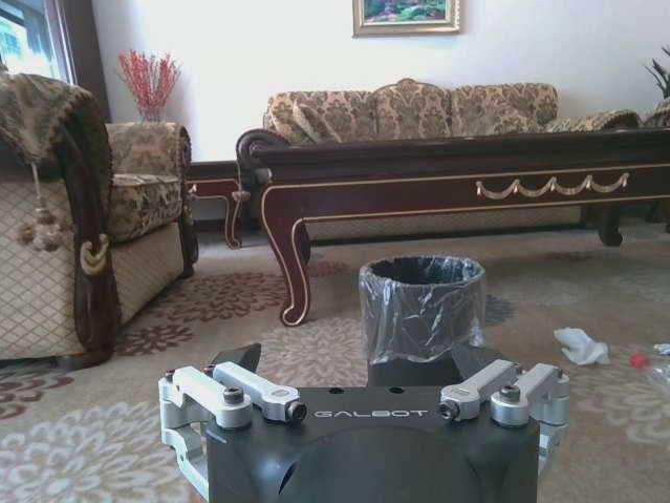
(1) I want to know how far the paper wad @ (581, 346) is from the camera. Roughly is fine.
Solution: 0.91 m
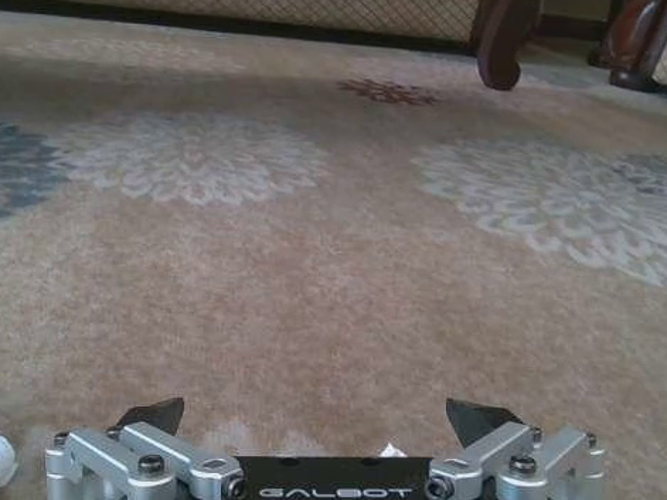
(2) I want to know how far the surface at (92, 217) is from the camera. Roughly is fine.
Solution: 0.48 m
